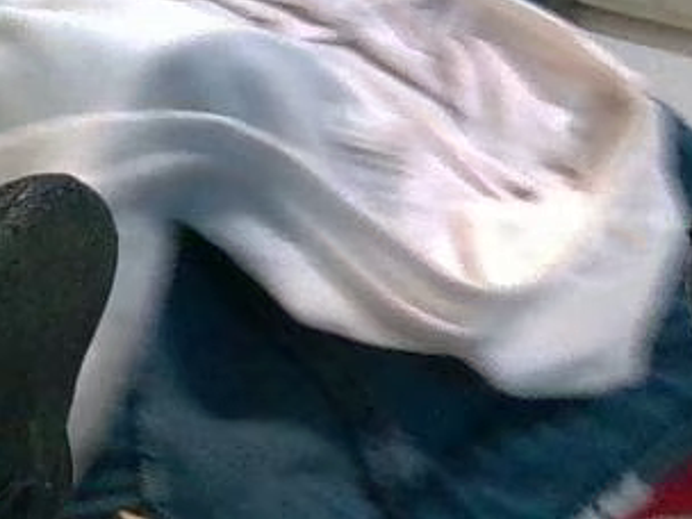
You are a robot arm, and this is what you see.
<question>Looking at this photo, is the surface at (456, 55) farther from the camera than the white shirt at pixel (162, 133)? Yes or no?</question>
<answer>yes</answer>
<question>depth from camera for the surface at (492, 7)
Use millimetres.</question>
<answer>278 millimetres</answer>
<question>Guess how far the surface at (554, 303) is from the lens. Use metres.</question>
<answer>0.23 metres</answer>
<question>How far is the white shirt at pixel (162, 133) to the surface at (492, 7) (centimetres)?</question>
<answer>14 centimetres</answer>
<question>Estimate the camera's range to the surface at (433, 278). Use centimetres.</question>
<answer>20 centimetres</answer>
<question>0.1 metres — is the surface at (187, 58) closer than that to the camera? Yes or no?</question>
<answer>no</answer>
